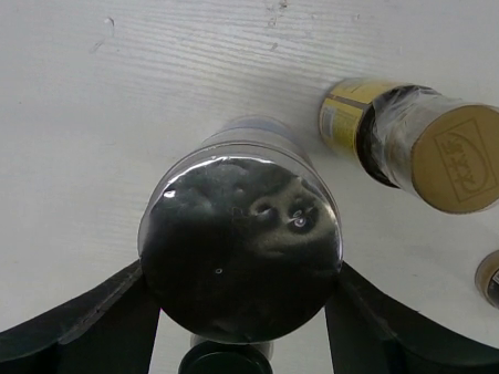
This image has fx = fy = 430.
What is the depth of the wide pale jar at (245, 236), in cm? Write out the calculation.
Actual span ≈ 5.6 cm
Edges: (155, 294), (325, 186)
Span in the image = √((325 − 155)² + (294 − 186)²) = 201 px
Distance = focal length × actual span ÷ span in the image = 430 × 5.6 ÷ 201 = 12.0 cm
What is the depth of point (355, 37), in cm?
23.6
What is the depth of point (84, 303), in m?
0.099
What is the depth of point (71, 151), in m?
0.257
